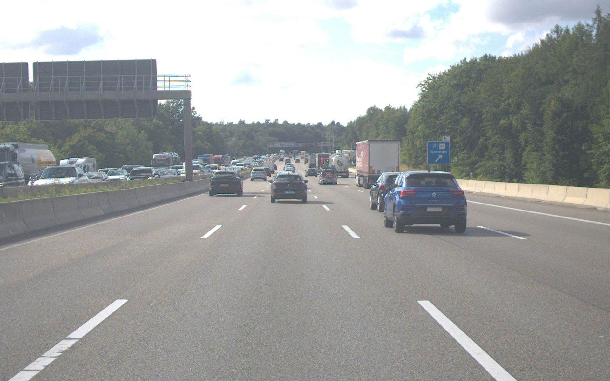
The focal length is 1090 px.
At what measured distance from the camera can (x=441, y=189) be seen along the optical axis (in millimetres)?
25349

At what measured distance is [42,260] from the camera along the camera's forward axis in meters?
18.3

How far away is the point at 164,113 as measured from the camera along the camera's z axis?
7981 cm

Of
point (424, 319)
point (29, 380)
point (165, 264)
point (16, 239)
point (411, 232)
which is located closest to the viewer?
point (29, 380)

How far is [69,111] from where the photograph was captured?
262 feet

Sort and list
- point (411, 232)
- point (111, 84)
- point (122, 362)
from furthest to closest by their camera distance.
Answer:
1. point (111, 84)
2. point (411, 232)
3. point (122, 362)

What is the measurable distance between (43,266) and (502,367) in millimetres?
10361

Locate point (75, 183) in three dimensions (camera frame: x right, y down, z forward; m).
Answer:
(-7.84, -0.10, 37.53)

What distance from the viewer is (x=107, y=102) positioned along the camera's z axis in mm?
79899

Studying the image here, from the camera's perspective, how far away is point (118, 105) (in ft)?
262

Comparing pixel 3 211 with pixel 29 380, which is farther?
pixel 3 211

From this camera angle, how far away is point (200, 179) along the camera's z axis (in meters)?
71.9

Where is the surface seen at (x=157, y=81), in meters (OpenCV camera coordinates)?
(-10.71, -7.64, 79.84)

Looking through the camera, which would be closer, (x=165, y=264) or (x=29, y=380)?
(x=29, y=380)

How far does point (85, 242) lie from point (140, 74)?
58183 mm

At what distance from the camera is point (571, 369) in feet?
27.7

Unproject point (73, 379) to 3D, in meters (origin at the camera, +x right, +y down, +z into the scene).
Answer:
(-1.67, 1.40, 7.93)

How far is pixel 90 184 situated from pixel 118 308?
2878 centimetres

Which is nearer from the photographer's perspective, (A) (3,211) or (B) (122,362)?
(B) (122,362)

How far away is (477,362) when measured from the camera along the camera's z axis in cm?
863

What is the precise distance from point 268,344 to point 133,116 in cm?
7154

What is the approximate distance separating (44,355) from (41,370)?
2.05ft

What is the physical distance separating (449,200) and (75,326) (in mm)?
15788
